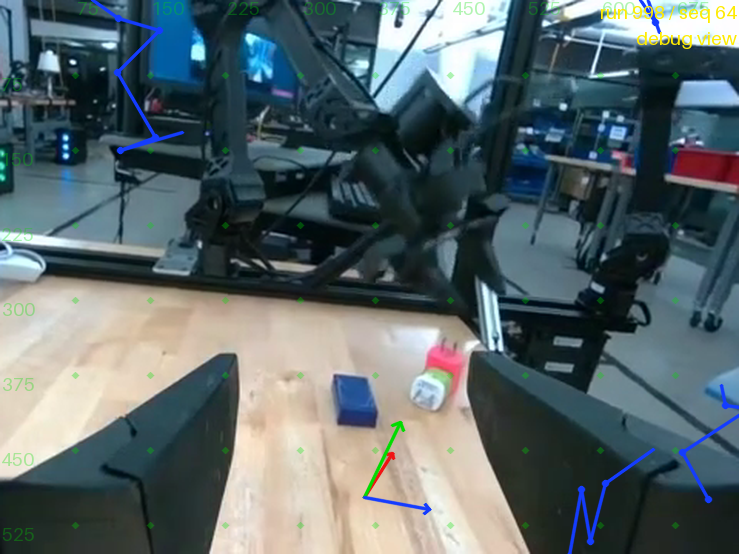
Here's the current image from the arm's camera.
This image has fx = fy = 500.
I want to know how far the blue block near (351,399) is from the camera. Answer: about 44.2 cm
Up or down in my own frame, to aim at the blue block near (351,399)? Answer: down
